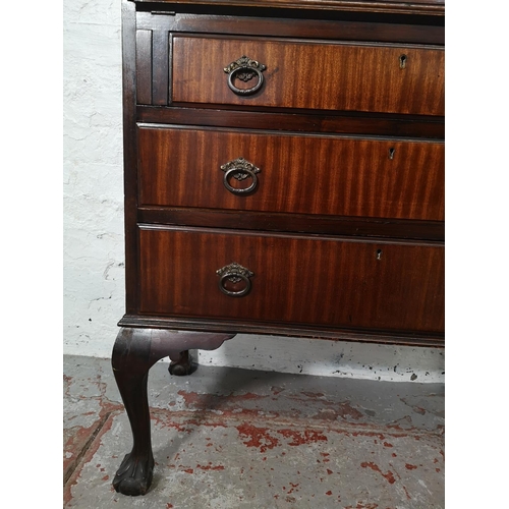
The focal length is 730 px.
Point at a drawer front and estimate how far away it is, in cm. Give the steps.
Position in the image: (291, 173)
Edges: (142, 164), (441, 182)
Size in the image = √((441 - 142)² + (182 - 164)²) = 300 px
Physical size ≈ 44.6 cm
Distance = focal length · physical size / size in the image = 730 · 44.6 / 300 = 108.5 cm
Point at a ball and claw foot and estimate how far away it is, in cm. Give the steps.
Position in the image: (133, 475)
Edges: (121, 493), (151, 454)
Size in the image = √((151 - 121)² + (493 - 454)²) = 49 px
Physical size ≈ 8.1 cm
Distance = focal length · physical size / size in the image = 730 · 8.1 / 49 = 120.7 cm
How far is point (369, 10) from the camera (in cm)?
102.4
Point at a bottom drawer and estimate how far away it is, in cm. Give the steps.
Position in the image: (292, 279)
Edges: (139, 269), (443, 289)
Size in the image = √((443 - 139)² + (289 - 269)²) = 305 px
Physical size ≈ 46.7 cm
Distance = focal length · physical size / size in the image = 730 · 46.7 / 305 = 111.8 cm
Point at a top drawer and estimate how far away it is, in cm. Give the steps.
Position in the image: (308, 74)
Edges: (172, 68), (443, 82)
Size in the image = √((443 - 172)² + (82 - 68)²) = 271 px
Physical size ≈ 39.2 cm
Distance = focal length · physical size / size in the image = 730 · 39.2 / 271 = 105.6 cm
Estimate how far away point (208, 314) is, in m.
1.15
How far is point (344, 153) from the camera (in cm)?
107.8
